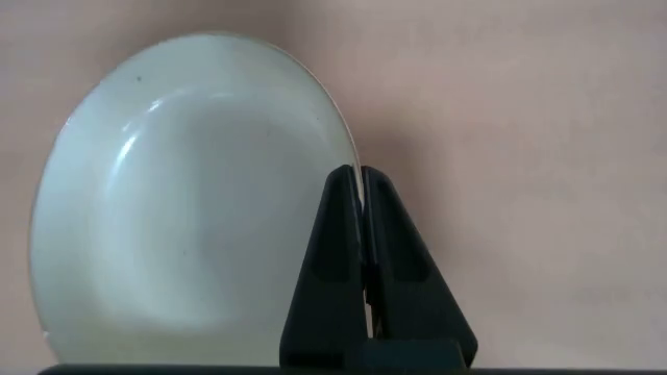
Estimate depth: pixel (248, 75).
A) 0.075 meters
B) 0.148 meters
B)
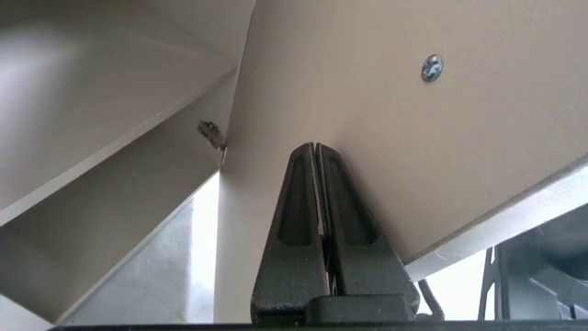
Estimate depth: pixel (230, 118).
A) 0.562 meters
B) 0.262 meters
A)
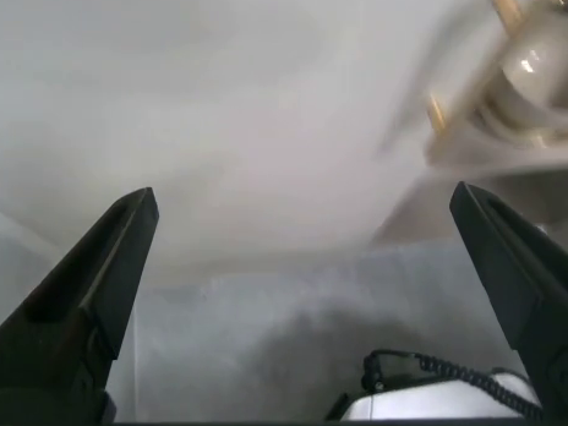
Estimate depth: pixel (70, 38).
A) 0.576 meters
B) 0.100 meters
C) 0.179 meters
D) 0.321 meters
C)
